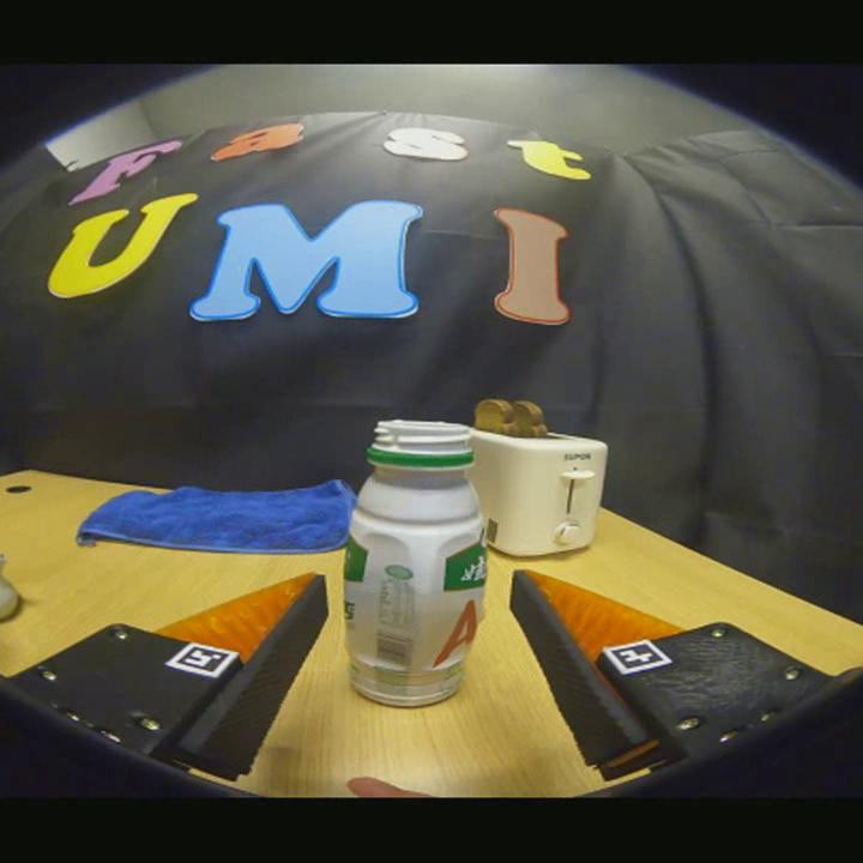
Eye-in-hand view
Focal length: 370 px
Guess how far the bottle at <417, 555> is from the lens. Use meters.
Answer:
~0.135 m.
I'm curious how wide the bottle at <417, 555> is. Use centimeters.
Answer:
~6.0 cm.
